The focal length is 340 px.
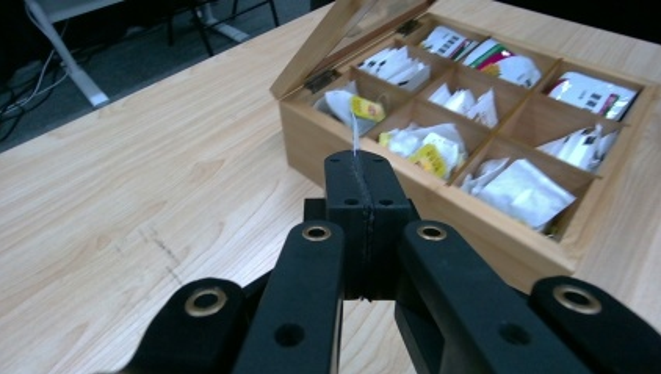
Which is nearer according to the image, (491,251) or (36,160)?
(491,251)

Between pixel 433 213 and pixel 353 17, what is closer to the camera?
pixel 353 17

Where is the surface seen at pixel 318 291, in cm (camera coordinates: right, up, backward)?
(-0.2, -1.9, -6.0)

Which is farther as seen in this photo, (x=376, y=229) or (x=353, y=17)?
(x=353, y=17)

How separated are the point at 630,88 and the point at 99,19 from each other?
91.49 inches

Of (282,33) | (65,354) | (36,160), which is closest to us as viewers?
(65,354)

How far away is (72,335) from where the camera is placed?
228 mm

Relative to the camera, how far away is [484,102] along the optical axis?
0.290 metres

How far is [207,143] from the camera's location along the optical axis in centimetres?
35.4

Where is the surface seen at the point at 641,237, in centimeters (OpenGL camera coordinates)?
(25.1, -4.1, -27.3)

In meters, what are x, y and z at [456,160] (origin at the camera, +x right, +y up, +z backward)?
(0.094, 0.020, -0.254)

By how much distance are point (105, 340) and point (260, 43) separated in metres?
0.419

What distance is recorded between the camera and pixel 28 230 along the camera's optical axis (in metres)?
0.285

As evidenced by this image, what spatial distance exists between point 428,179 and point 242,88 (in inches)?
11.42

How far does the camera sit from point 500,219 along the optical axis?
0.196 m

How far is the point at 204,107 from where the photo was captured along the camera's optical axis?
396 millimetres

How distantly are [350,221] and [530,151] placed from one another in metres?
0.205

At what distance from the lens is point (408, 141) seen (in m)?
0.252

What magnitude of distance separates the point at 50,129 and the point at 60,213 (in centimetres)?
149.2

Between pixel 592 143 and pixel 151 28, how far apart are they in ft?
7.713

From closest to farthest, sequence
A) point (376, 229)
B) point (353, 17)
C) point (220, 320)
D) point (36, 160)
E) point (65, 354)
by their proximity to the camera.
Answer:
1. point (220, 320)
2. point (376, 229)
3. point (353, 17)
4. point (65, 354)
5. point (36, 160)

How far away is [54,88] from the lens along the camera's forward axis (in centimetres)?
161.6

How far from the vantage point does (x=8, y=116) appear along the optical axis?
147.8 centimetres
